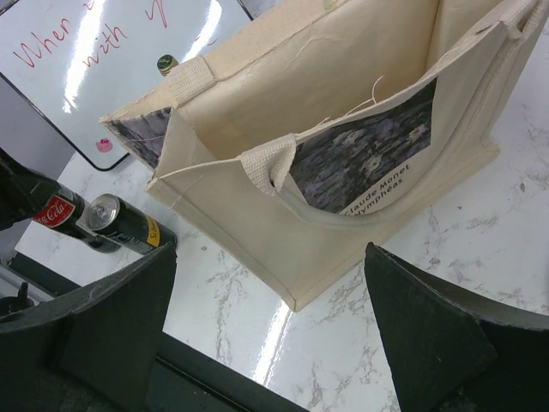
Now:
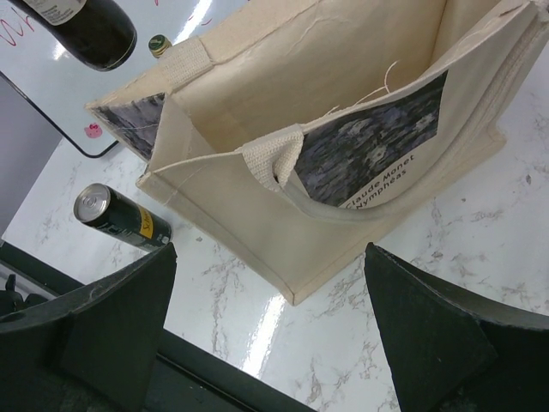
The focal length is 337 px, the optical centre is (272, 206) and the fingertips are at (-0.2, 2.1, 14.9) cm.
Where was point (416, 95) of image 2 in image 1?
[406, 106]
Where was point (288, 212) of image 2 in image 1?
[287, 218]
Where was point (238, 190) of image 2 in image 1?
[239, 195]
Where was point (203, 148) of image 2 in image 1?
[206, 157]
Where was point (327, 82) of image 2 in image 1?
[323, 96]
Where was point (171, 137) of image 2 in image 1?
[177, 147]
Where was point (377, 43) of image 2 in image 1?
[369, 59]
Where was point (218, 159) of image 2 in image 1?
[219, 165]
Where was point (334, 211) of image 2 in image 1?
[332, 217]
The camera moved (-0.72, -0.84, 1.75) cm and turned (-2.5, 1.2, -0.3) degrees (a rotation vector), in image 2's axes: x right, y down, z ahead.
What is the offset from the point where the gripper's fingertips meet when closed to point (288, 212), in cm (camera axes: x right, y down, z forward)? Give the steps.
Same point in image 1: (287, 218)
Lens distortion: small
Without the rotation = (287, 218) rotated by (2.5, -1.2, 0.3) degrees = (280, 203)
Shift in y = 203 - 212 = -9 px, too small to triangulate
Estimated depth ~ 31.3 cm
Right of the camera = (x - centre x) * depth / focal length = (288 - 272) * 31.3 / 337 = 1.5 cm
Down from the camera = (y - centre y) * depth / focal length = (212 - 206) * 31.3 / 337 = 0.6 cm
Offset = (right, down, depth) - fingertips = (1.5, 0.6, 31.3) - (-0.2, 2.1, 14.9) = (1.7, -1.5, 16.4) cm
Would the fingertips close on that exact spot? no
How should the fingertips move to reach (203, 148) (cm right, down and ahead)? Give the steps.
Same point in image 1: (206, 157)
Lens distortion: small
Without the rotation = (206, 157) rotated by (2.5, -1.2, 0.3) degrees = (198, 141)
Shift in y = 141 - 148 = -7 px, too small to triangulate
Estimated depth ~ 26.8 cm
Right of the camera = (x - centre x) * depth / focal length = (203 - 272) * 26.8 / 337 = -5.5 cm
Down from the camera = (y - centre y) * depth / focal length = (148 - 206) * 26.8 / 337 = -4.6 cm
Offset = (right, down, depth) - fingertips = (-5.5, -4.6, 26.8) - (-0.2, 2.1, 14.9) = (-5.3, -6.7, 11.9) cm
Would the fingertips close on that exact spot? no
